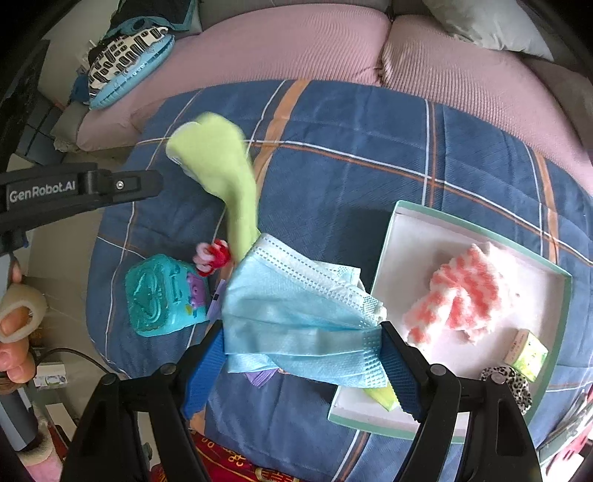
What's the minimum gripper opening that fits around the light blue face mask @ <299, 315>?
Looks like 0.062 m.

